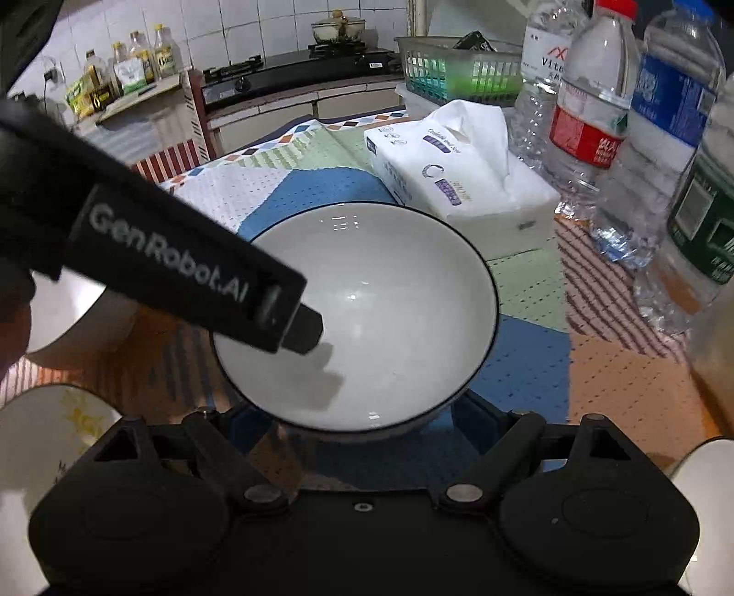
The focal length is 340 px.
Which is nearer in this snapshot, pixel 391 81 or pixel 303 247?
pixel 303 247

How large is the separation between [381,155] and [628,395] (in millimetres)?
238

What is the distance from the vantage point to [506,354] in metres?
0.179

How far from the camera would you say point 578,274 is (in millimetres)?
210

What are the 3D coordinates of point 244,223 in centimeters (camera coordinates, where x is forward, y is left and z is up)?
(26.1, 9.8, 7.8)

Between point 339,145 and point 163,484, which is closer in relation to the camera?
point 163,484

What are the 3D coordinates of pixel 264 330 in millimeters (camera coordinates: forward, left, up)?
(90, 27, -3)

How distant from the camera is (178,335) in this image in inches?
7.82

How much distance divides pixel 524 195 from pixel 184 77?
3.710 feet

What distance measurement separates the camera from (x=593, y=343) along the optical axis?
17.7 centimetres

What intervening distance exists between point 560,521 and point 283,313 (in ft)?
0.269

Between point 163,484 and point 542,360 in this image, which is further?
point 542,360

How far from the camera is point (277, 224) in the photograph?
0.515ft

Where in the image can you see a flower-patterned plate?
(50,440)

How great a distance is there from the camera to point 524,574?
3.6 centimetres

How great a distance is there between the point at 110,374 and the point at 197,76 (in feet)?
3.560

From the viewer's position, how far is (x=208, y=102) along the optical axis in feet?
2.753

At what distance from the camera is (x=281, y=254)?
15.8 centimetres
